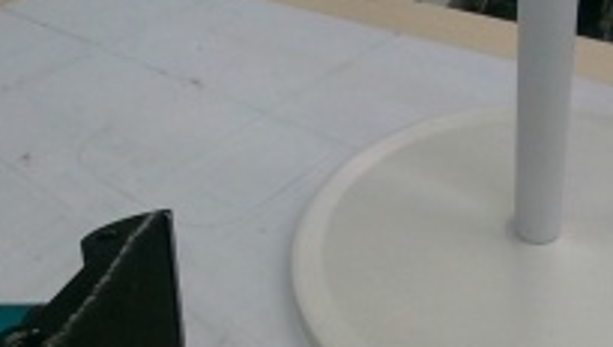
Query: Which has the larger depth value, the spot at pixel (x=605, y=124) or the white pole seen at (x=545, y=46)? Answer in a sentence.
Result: That would be the spot at pixel (x=605, y=124).
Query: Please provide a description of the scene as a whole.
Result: A pale, round base with an upright white pole stands on the right side of a light grey surface marked with faint lines and small smudges. A dark, angular part, probably belonging to the gripper, enters from the lower left, with a patch of teal beside it. A light tan border runs along the far edge of the surface, with a darker area beyond it at the upper right.
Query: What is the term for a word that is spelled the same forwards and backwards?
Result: Such a word is called a palindrome.
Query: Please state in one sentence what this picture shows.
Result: The picture shows a white pole rising from a round, pale base on a light grey surface, with a dark gripper part at the lower left.
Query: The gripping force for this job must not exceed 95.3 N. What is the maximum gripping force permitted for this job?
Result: The maximum permitted gripping force is 95.3 N.
